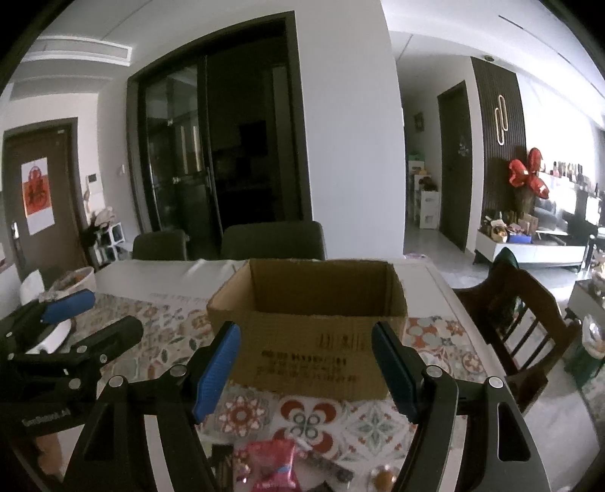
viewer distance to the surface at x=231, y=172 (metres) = 1.555
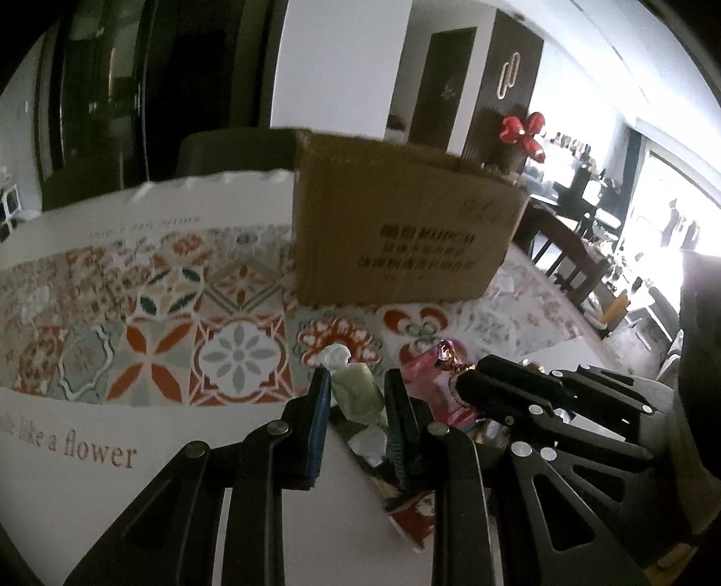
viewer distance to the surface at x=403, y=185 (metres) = 0.202
